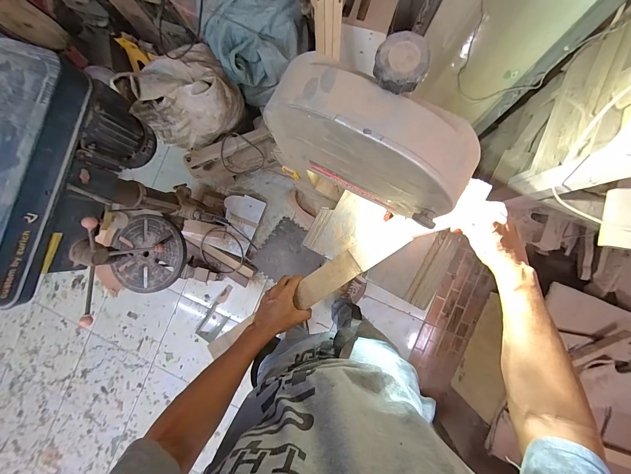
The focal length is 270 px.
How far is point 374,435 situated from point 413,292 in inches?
13.65

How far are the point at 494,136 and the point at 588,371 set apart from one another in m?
0.949

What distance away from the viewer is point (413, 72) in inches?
8.35

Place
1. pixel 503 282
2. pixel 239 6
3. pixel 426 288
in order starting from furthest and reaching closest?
pixel 239 6 → pixel 426 288 → pixel 503 282

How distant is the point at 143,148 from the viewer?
715mm

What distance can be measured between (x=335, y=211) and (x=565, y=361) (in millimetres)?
437

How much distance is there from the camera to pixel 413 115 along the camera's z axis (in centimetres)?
23.2

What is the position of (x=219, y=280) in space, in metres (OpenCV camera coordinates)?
(-0.488, 0.220, 1.362)

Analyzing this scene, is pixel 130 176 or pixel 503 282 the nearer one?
pixel 503 282

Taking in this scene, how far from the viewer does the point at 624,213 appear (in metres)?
0.615

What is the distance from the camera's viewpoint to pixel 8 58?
474 mm

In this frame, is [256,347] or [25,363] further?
[25,363]

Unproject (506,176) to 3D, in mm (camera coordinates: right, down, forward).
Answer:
(710, -224, 994)

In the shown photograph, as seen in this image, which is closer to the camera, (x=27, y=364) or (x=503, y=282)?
(x=503, y=282)

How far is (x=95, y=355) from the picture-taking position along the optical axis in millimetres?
1373

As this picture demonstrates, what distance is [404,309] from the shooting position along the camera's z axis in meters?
1.309

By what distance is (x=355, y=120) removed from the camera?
9.41 inches

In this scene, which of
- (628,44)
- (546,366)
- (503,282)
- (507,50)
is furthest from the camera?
(507,50)

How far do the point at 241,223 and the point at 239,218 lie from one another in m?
0.028

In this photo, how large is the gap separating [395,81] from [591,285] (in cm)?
127.0

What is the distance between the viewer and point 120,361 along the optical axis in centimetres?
137.3

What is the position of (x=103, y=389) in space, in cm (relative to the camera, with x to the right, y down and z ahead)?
(-107.5, 77.2, 135.7)

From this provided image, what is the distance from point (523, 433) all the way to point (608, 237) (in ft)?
1.920
